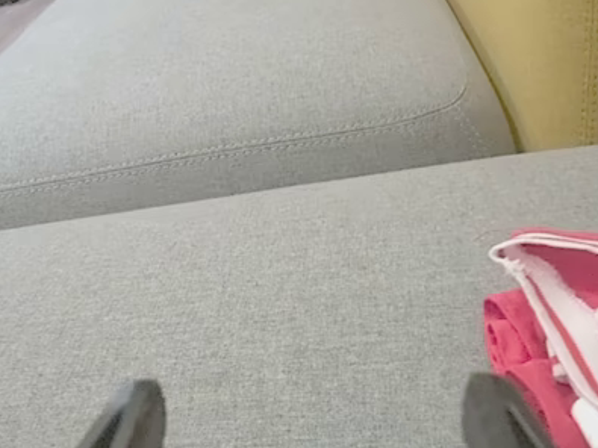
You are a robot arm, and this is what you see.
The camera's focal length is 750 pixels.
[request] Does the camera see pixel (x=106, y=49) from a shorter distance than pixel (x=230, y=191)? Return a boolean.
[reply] false
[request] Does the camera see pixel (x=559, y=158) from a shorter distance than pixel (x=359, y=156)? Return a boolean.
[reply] true
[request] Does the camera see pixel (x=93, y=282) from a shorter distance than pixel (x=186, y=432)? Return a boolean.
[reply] false
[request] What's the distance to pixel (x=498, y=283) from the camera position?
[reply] 29.0 centimeters
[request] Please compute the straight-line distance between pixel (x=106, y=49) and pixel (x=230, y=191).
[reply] 25.7 centimeters
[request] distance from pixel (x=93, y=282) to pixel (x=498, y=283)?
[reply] 18.7 centimeters
